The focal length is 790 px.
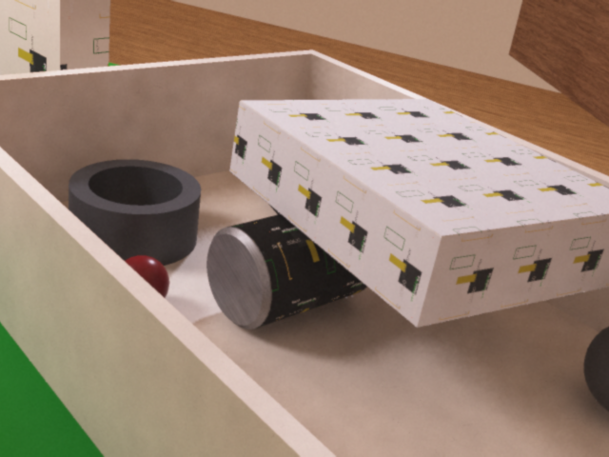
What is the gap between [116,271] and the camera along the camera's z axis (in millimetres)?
389

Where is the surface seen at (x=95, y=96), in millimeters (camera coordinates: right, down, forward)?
(-180, -114, 678)

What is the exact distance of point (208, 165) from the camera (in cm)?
79.5

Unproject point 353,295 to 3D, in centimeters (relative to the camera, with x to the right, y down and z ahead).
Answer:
(3.9, 5.3, 62.8)

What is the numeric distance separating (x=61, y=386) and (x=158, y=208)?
179 millimetres

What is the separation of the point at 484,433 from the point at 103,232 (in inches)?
12.39

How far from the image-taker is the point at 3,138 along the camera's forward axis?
639mm

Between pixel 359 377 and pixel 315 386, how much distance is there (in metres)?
0.033

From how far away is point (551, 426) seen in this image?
20.34 inches

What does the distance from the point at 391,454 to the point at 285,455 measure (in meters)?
0.188

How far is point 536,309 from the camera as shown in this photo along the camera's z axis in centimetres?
64.8

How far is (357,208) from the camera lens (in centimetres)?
48.7

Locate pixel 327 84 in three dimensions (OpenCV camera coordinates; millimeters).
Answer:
(24, -148, 811)

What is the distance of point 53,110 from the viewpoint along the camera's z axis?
658 millimetres

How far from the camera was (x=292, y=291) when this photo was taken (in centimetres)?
54.1

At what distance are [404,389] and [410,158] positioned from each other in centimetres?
15.6

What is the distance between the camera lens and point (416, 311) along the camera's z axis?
1.476 ft

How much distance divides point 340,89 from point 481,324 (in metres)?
0.299
